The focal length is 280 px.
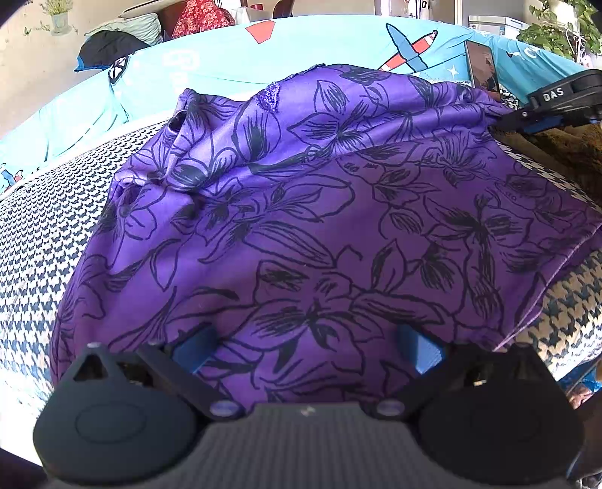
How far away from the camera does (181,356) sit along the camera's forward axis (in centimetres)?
9.7

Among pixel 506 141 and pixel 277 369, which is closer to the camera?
pixel 277 369

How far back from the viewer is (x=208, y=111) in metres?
0.242

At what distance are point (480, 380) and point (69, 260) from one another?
340 mm

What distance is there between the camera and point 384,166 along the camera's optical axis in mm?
224

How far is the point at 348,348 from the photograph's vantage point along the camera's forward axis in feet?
0.459

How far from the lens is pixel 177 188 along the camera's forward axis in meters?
0.220

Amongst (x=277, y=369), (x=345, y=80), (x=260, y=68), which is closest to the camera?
(x=277, y=369)

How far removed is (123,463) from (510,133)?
1.343 feet

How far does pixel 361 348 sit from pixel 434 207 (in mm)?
117

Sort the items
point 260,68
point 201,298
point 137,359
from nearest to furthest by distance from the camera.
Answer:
point 137,359 < point 201,298 < point 260,68

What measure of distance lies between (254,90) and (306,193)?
398 mm

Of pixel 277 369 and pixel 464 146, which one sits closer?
pixel 277 369

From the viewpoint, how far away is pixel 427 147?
0.237 metres

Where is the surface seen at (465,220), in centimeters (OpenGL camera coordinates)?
(11.3, 2.8, -17.6)

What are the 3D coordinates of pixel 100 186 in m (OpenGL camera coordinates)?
(-0.308, 0.109, -0.324)

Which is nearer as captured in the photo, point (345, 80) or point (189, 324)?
point (189, 324)

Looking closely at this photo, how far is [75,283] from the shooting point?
168mm

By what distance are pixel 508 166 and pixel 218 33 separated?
0.564 metres

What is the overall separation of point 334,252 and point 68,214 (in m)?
0.375

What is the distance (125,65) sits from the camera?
0.402 metres

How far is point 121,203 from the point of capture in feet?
0.716

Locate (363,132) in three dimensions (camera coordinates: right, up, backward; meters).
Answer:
(0.054, 0.123, -0.250)
